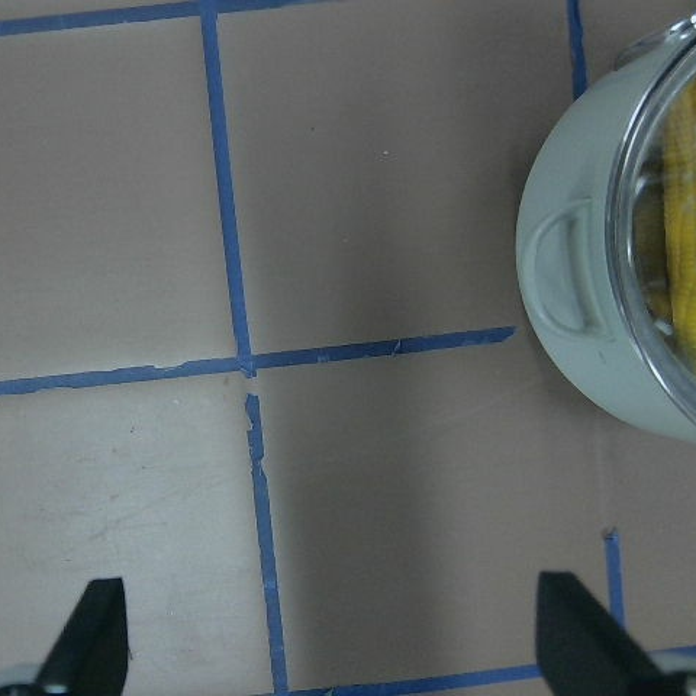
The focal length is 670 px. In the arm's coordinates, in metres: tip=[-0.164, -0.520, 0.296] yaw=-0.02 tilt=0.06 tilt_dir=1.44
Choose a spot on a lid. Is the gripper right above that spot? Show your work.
Lid: at (670, 206)
Going straight down, the gripper lands at: (289, 412)
Offset right in the image ≈ 0.218 m
Offset up in the image ≈ 0.127 m
Image right, in the arm's axes = (cos(yaw), sin(yaw)) = (cos(-0.02), sin(-0.02)) = (1.000, -0.020)
Image up, in the arm's axes = (-sin(yaw), cos(yaw)) = (0.020, 1.000)
Move = offset right * image right + offset up * image up = 0.218 * (1.000, -0.020) + 0.127 * (0.020, 1.000) = (0.221, 0.123) m
New position = tip + move = (-0.164, -0.520) + (0.221, 0.123) = (0.057, -0.397) m
Distance to move = sqrt(0.221^2 + 0.123^2) = 0.253 m
Lined up (within 0.02 m)? 0.253 >= 0.02, so no
